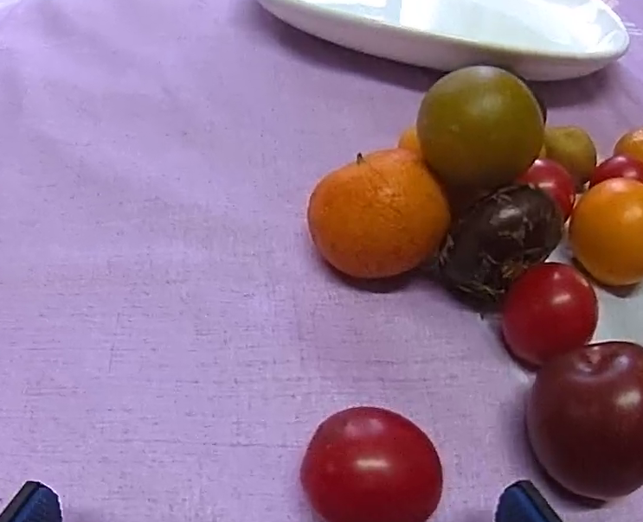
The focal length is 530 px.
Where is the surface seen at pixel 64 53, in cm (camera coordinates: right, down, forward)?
(-14.4, -12.6, 26.7)

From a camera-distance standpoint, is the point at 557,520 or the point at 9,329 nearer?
the point at 557,520

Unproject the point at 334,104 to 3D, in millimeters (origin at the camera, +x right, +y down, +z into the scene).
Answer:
(7, -72, 237)

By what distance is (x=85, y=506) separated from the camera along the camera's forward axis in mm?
114

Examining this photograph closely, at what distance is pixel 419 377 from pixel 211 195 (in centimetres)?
9.9

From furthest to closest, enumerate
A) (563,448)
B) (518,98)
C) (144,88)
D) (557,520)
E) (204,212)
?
(144,88)
(204,212)
(518,98)
(563,448)
(557,520)

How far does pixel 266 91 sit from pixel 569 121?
0.154 m

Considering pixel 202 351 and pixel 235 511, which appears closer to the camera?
pixel 235 511

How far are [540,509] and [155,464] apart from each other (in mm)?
94

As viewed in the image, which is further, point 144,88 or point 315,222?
point 144,88

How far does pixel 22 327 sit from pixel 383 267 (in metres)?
0.114

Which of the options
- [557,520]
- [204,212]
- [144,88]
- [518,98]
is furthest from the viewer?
[144,88]

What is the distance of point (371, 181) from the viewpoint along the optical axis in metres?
0.152

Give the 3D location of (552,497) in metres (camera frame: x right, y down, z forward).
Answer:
(0.064, 0.061, 0.124)

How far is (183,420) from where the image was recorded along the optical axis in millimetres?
134

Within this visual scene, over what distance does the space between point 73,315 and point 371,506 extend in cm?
10.8

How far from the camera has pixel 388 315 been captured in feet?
0.530

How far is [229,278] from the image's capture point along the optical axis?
167mm

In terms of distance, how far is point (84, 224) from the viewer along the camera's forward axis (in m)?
0.179

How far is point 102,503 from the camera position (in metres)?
0.116

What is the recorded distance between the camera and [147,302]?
159 millimetres

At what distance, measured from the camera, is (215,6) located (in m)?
0.311

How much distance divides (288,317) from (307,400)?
0.028 meters
